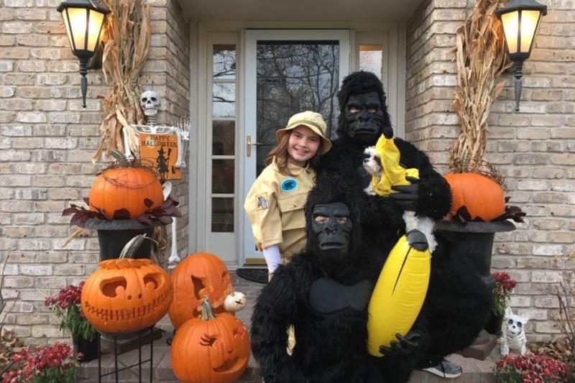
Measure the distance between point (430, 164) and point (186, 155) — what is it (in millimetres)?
2769

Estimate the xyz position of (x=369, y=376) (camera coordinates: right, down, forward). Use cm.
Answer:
(30, 68, 164)

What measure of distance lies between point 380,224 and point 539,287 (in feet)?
8.38

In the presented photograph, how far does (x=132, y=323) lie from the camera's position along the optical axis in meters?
2.22

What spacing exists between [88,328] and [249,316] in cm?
112

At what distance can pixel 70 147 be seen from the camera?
3457 mm

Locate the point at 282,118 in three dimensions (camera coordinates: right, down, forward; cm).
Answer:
(-5, -74, 454)

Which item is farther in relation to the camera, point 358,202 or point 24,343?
point 24,343

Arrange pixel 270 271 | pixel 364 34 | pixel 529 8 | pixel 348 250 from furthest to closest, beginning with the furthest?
1. pixel 364 34
2. pixel 529 8
3. pixel 270 271
4. pixel 348 250

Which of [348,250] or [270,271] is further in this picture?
[270,271]

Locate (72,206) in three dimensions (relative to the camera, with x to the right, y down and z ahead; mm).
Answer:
(-1358, 96, 2812)

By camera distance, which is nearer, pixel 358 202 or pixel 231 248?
pixel 358 202

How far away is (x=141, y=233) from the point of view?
2.77 meters

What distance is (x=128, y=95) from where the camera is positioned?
3.29 m

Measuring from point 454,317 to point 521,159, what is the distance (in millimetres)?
2260

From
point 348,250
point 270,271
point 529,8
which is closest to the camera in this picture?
point 348,250

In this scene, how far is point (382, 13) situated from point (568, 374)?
10.8 feet

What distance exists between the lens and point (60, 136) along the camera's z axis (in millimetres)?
3451

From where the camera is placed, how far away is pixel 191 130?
444 centimetres

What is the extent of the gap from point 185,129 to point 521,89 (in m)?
2.65

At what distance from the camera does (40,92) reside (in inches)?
135

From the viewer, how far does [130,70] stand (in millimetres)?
3312

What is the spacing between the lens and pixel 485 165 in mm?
3014
